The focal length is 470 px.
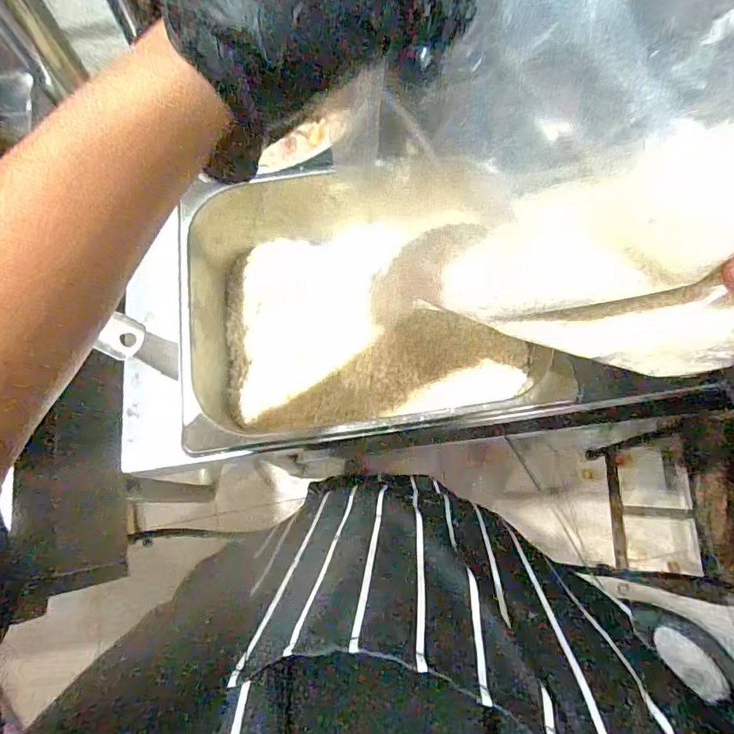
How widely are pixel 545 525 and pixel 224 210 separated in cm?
115.6

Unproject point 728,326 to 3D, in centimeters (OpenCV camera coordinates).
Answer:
(20.7, -2.3, 26.8)

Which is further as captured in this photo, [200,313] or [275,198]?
[275,198]

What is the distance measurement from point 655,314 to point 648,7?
15.7cm

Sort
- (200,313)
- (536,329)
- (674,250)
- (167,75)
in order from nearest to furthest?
1. (167,75)
2. (674,250)
3. (536,329)
4. (200,313)

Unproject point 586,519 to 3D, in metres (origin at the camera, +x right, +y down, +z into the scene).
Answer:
(0.577, 0.402, 1.235)

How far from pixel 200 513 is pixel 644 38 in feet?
4.207

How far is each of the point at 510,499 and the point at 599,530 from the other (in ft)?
0.760

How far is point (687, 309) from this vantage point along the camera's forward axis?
0.275m

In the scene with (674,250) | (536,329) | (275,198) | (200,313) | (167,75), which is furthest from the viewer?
(275,198)

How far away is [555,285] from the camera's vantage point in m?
0.290

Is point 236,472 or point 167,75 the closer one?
point 167,75

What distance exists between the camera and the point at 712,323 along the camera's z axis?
0.272m

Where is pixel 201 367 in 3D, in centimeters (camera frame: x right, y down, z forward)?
(-14.7, 0.1, 41.9)

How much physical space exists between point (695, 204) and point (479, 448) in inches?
41.01

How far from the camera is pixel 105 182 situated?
0.574 ft

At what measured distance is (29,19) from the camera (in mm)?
368

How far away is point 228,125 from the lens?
17.0cm

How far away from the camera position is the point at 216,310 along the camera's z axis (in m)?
0.489

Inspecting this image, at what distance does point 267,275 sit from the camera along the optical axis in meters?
0.521

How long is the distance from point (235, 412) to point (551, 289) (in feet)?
0.966

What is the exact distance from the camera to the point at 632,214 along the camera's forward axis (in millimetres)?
275

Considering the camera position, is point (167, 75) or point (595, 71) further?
point (595, 71)
